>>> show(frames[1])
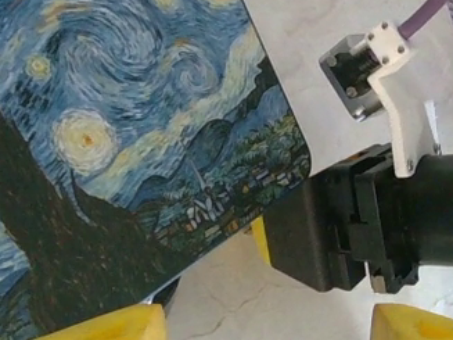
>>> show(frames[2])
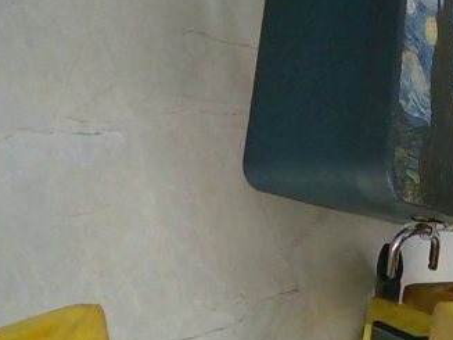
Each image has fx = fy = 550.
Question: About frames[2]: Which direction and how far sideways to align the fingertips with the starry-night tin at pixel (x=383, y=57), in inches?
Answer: 1.7 in right.

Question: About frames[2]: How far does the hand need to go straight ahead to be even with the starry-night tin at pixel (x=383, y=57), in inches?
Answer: 4.6 in.

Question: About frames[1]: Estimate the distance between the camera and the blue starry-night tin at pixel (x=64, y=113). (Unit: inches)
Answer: 7.3 in.

